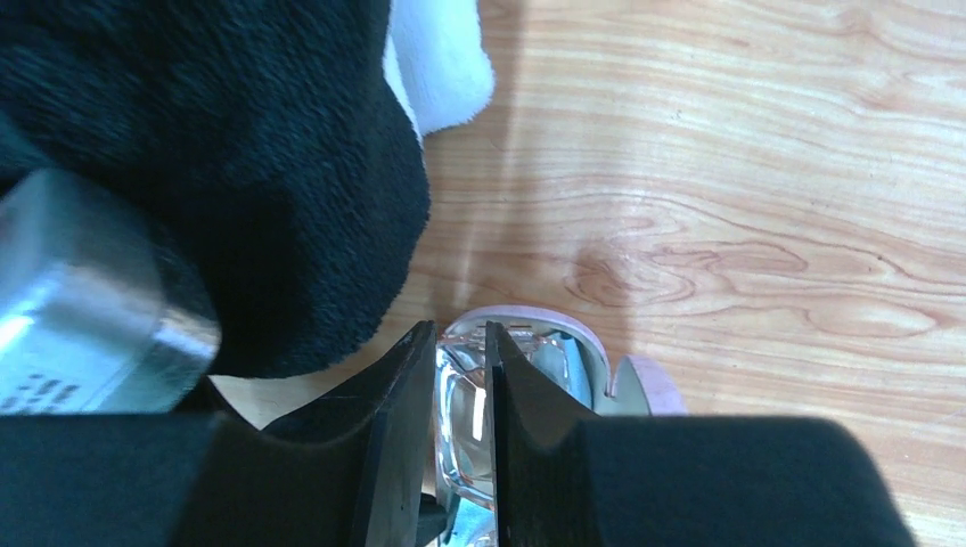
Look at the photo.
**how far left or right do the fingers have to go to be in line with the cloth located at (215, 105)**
3.3 centimeters to the left.

